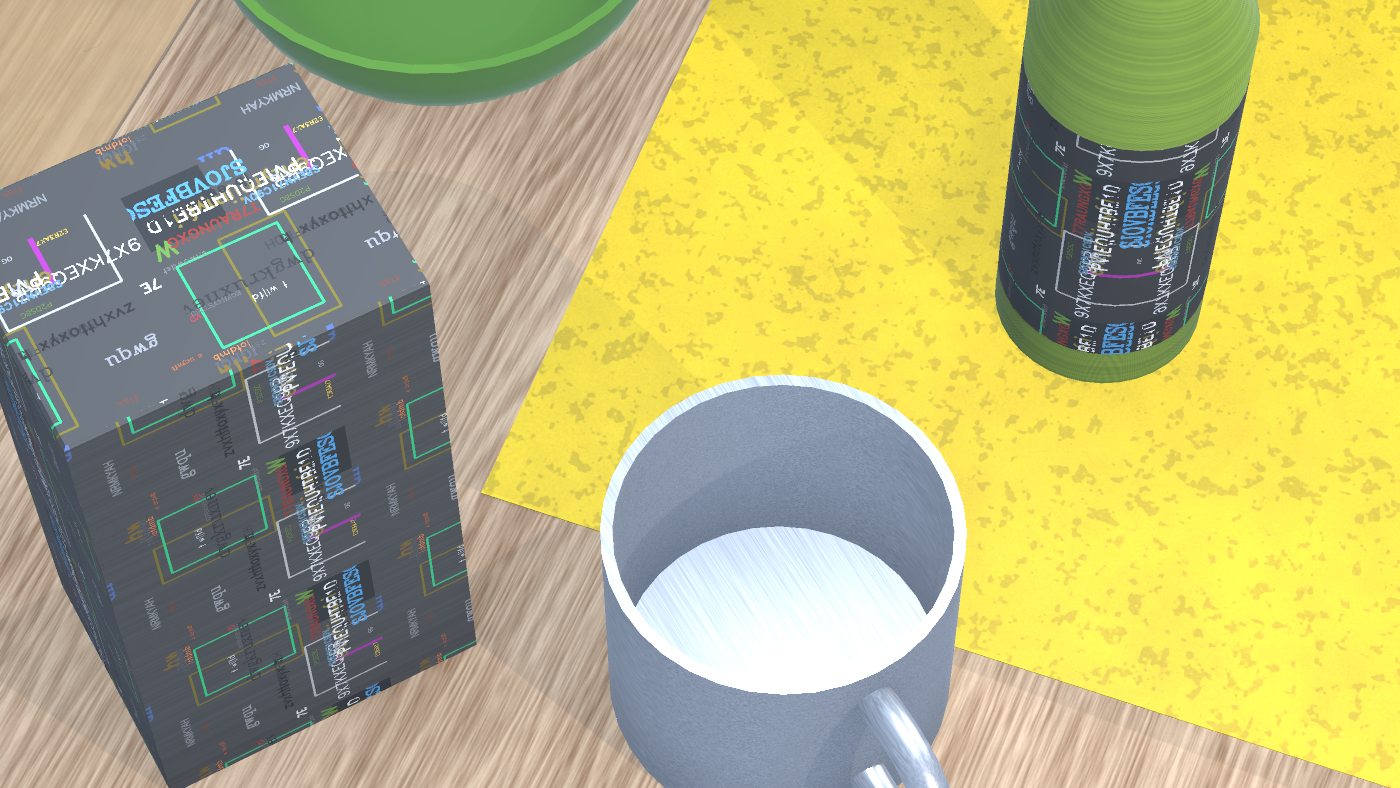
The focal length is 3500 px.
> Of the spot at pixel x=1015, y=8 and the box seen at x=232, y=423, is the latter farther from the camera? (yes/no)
No.
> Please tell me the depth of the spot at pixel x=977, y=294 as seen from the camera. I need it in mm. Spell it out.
Nine hundred seventy-nine millimetres.
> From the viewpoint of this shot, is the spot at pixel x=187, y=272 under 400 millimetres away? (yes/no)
No.
